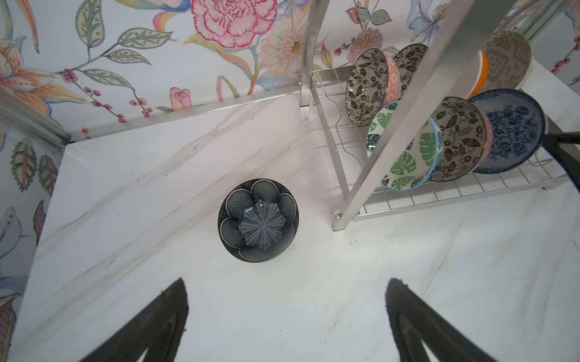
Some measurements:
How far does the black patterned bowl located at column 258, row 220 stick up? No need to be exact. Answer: 0.06 meters
